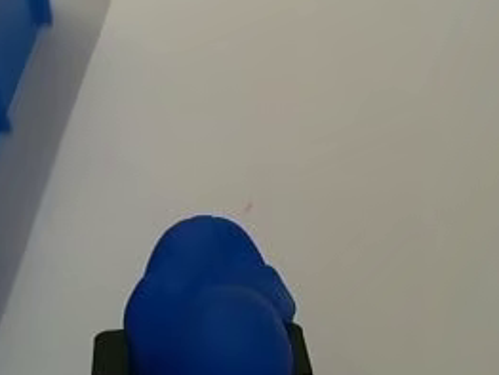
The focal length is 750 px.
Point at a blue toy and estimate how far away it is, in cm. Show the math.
Location: (210, 335)
Edges: (130, 295), (290, 372)
Size in pixels = sqrt((290 - 130)**2 + (372 - 295)**2) = 178 px
Actual size ~ 3.7 cm
Depth = focal length * actual size / size in pixels = 750 * 3.7 / 178 = 15.6 cm
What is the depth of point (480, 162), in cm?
25.1
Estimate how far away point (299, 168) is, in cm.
24.5
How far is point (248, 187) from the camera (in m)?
0.240
